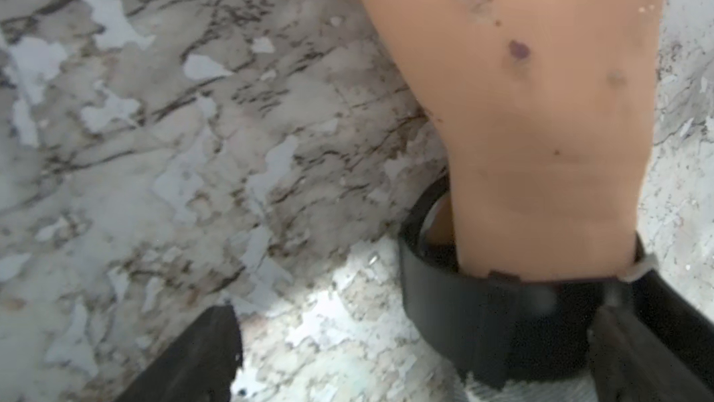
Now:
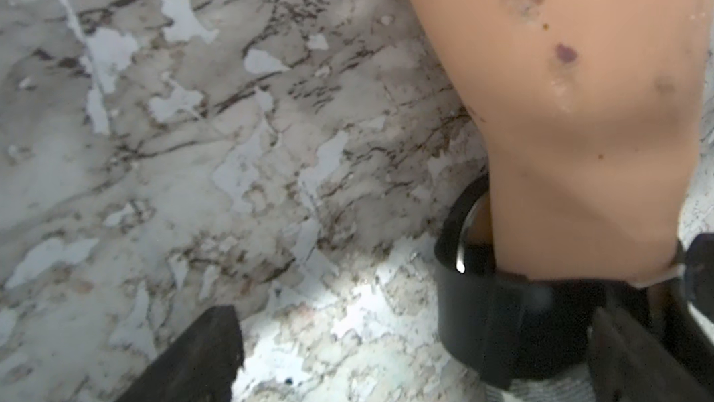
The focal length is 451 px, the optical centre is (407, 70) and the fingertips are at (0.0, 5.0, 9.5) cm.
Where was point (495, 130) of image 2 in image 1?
[453, 129]
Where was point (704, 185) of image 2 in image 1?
[677, 179]
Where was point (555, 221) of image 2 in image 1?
[517, 219]
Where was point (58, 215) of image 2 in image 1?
out of view
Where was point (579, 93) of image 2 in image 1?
[534, 89]
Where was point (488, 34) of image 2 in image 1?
[441, 32]
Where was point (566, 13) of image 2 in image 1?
[518, 9]
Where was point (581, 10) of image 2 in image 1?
[533, 5]
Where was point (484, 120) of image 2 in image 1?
[441, 120]
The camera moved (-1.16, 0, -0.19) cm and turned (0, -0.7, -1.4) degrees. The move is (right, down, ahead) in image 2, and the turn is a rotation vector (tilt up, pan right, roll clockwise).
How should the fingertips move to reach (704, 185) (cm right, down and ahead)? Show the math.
Same point in image 1: (677, 179)
Lens distortion: small
With the camera's turn undone = (677, 179) rotated by (0, 0.7, 1.4) degrees = (682, 186)
Disparity in x = 682 − 704 = -22 px
Pixels from centre = 682 − 407 = 275 px
Depth = (focal length × move right − pixels from centre × move ahead) ÷ disparity = (451 × (-1.16) − 275 × (-0.19)) ÷ (-22) = (-523.16 − (-52.25)) ÷ (-22) = -470.91 ÷ (-22) = 21.4 cm
Right of the camera ≈ 14.1 cm
Down from the camera ≈ 5.1 cm
Offset = (right, down, depth) − fingertips = (14.1, 5.1, 21.4) − (0.0, 5.0, 9.5) = (14.1, 0.1, 11.9) cm
If I closed now, would that point be between the fingertips? no
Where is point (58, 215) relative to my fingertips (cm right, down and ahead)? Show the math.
Same point in image 1: out of view, so can't triangulate
Depth ≈ 8.9 cm
Right of the camera ≈ -6.9 cm
Down from the camera ≈ 2.7 cm
Offset = (right, down, depth) − fingertips = (-6.9, 2.7, 8.9) − (0.0, 5.0, 9.5) = (-6.9, -2.3, -0.6) cm
If I closed now, would that point be between the fingertips? no
